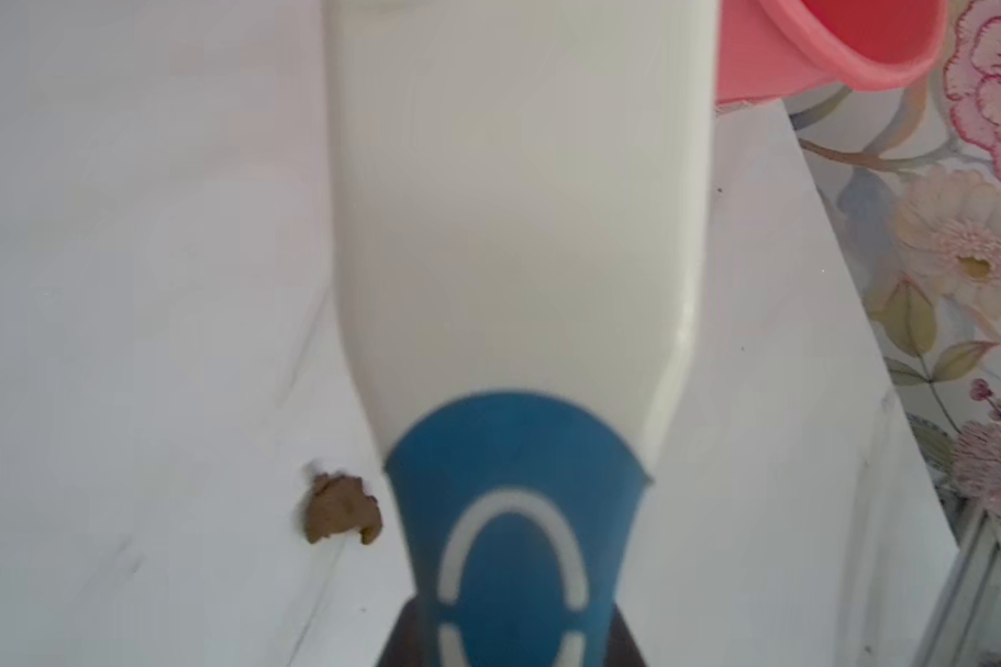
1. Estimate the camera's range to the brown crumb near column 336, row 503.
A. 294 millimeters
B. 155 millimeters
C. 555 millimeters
A.
